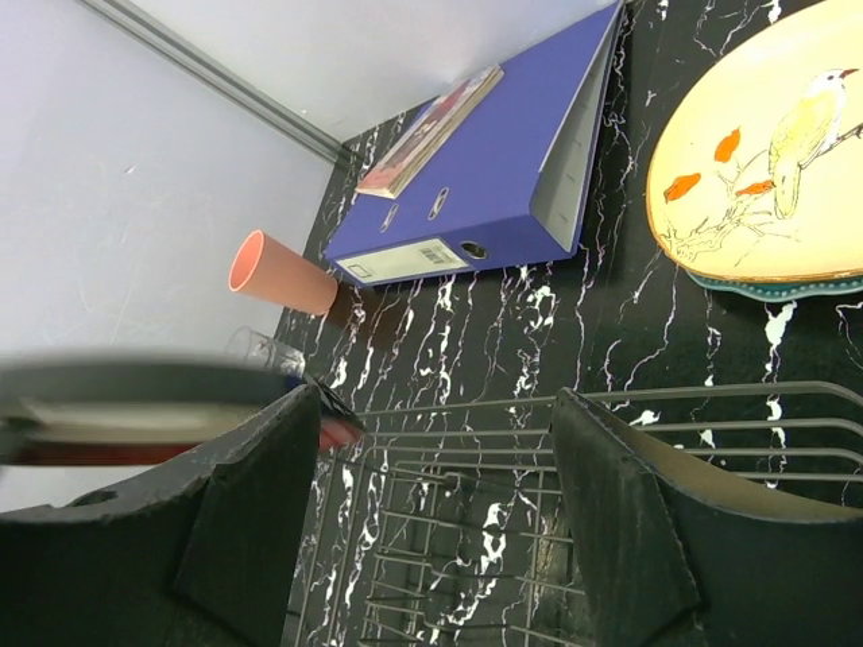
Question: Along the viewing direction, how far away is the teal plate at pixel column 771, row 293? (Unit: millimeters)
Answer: 305 mm

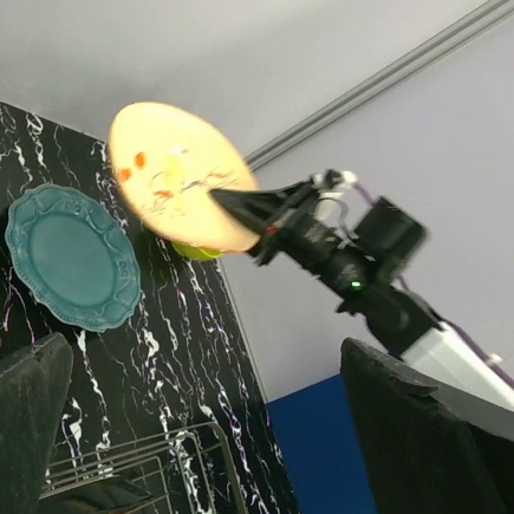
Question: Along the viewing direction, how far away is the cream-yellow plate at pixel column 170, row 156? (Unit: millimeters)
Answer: 529 mm

